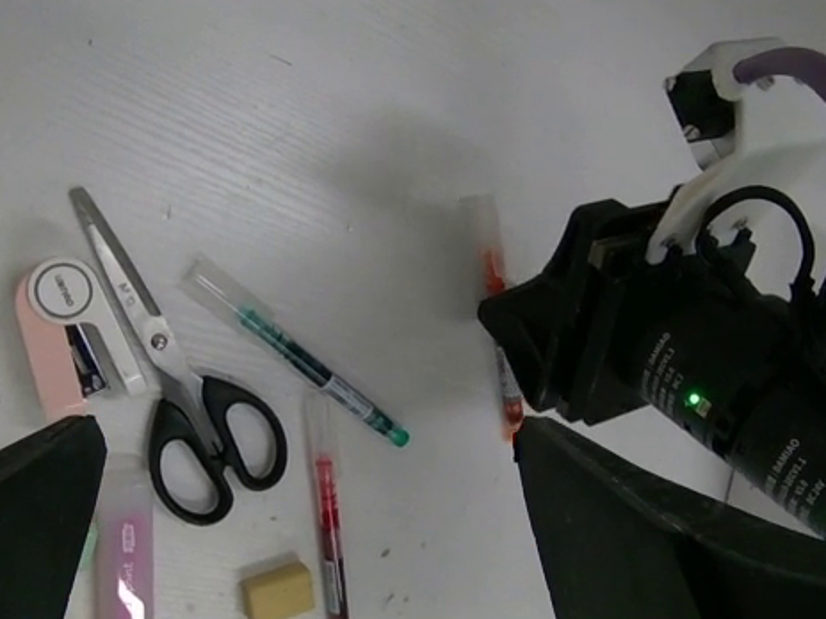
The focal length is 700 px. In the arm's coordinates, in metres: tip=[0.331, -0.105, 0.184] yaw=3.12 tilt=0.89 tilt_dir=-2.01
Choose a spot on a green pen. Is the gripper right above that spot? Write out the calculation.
Green pen: at (210, 287)
Spot straight below the gripper: (146, 359)
Error right in the picture ≈ 0.030 m
Error up in the picture ≈ 0.032 m
Picture right, in the arm's axes = (cos(yaw), sin(yaw)) = (cos(3.12), sin(3.12)) = (-1.000, 0.022)
Picture up, in the arm's axes = (-sin(yaw), cos(yaw)) = (-0.022, -1.000)
Move = error right × picture right + error up × picture up = 0.030 × (-1.000, 0.022) + 0.032 × (-0.022, -1.000) = (-0.031, -0.031) m
Target = tip + move = (0.331, -0.105) + (-0.031, -0.031) = (0.300, -0.136) m
Distance to move = √((-0.031)² + (-0.031)²) = 0.044 m
Lined up (within 0.02 m)? 0.044 ≥ 0.02, so no
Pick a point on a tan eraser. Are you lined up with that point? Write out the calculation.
Tan eraser: at (278, 594)
Spot straight below the gripper: (146, 359)
Error right in the picture ≈ 0.059 m
Error up in the picture ≈ -0.117 m
Picture right, in the arm's axes = (cos(yaw), sin(yaw)) = (cos(3.12), sin(3.12)) = (-1.000, 0.022)
Picture up, in the arm's axes = (-sin(yaw), cos(yaw)) = (-0.022, -1.000)
Move = error right × picture right + error up × picture up = 0.059 × (-1.000, 0.022) + (-0.117) × (-0.022, -1.000) = (-0.056, 0.118) m
Target = tip + move = (0.331, -0.105) + (-0.056, 0.118) = (0.275, 0.013) m
Distance to move = √((-0.056)² + 0.118²) = 0.131 m
Lined up (within 0.02 m)? 0.131 ≥ 0.02, so no
